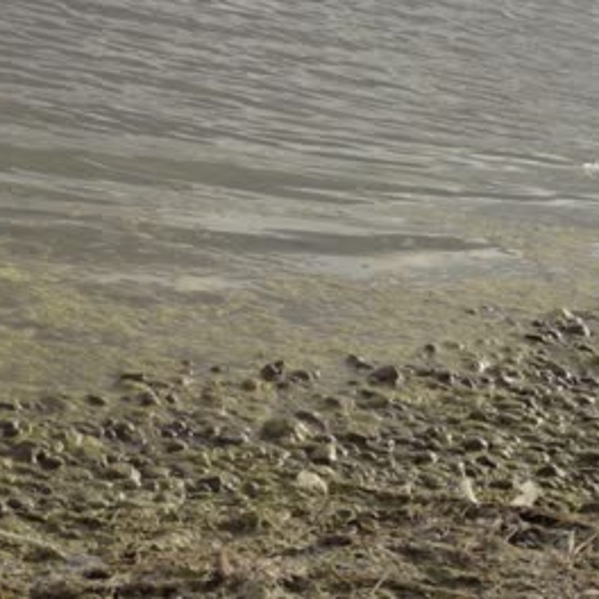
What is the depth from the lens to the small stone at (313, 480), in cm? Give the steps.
Edges: (294, 477), (329, 489)
True size across the view ≈ 11.3 cm
Size in pixels = sqrt((329 - 294)^2 + (489 - 477)^2) = 37 px
Focal length ≈ 1440 px
Distance = focal length * true size / size in pixels = 1440 * 11.3 / 37 = 439.8 cm
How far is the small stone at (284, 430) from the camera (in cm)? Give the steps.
Edges: (259, 431), (309, 431)
True size across the view ≈ 16.7 cm
Size in pixels = 309 - 259 = 50 px
Distance = focal length * true size / size in pixels = 1440 * 16.7 / 50 = 481.0 cm
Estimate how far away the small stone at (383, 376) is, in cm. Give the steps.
Edges: (368, 375), (404, 378)
True size across the view ≈ 13.7 cm
Size in pixels = sqrt((404 - 368)^2 + (378 - 375)^2) = 36 px
Distance = focal length * true size / size in pixels = 1440 * 13.7 / 36 = 548.0 cm
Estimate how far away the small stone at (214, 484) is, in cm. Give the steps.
Edges: (196, 484), (232, 484)
True size across the view ≈ 10.9 cm
Size in pixels = 232 - 196 = 36 px
Distance = focal length * true size / size in pixels = 1440 * 10.9 / 36 = 436.0 cm
